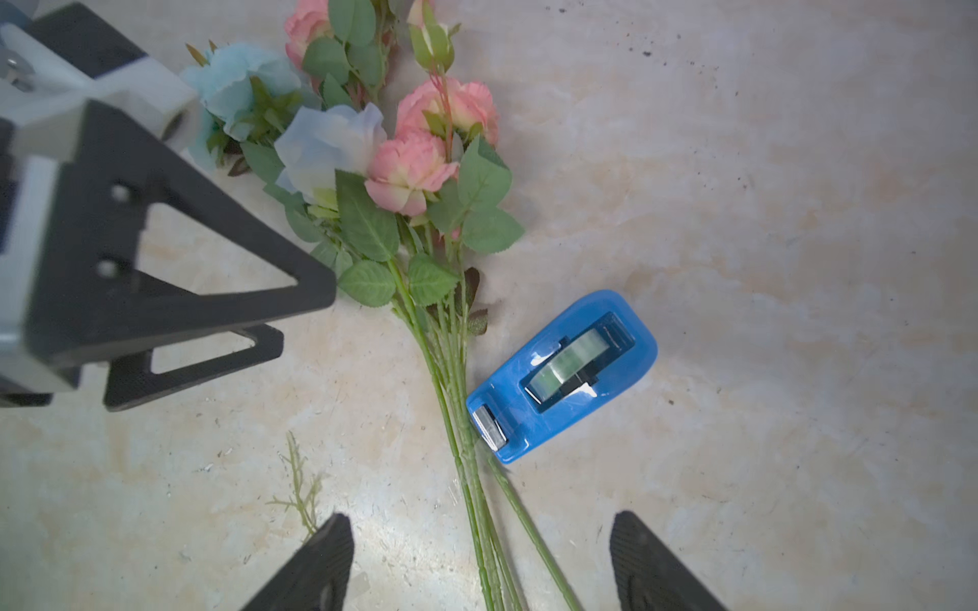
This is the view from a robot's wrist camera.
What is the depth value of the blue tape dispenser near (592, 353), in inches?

7.4

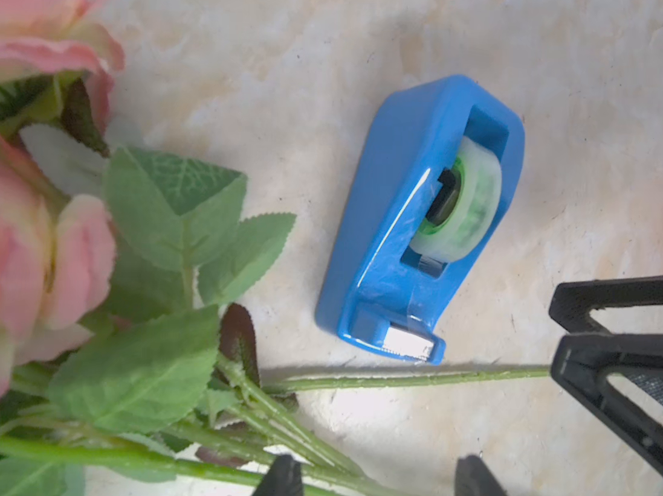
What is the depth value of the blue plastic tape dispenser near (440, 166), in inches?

6.3

